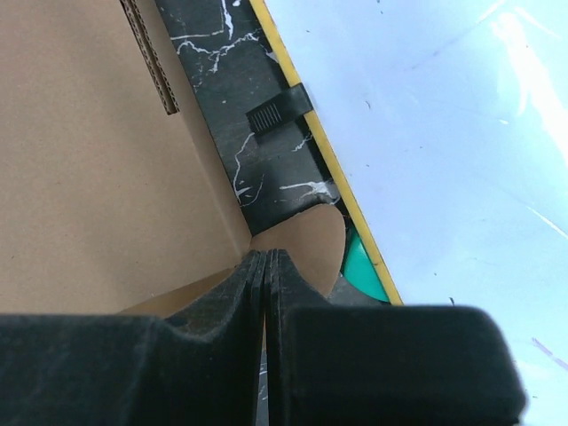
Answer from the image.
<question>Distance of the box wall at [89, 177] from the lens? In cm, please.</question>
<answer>17.9 centimetres.</answer>
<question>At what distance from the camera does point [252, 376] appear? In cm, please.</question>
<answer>7.1 centimetres.</answer>
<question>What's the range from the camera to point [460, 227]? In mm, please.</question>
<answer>154 millimetres.</answer>
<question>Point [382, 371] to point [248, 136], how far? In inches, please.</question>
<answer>6.8 inches.</answer>
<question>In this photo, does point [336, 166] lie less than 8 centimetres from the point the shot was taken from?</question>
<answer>No.</answer>
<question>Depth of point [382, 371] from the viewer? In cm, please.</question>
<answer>3.0 centimetres.</answer>
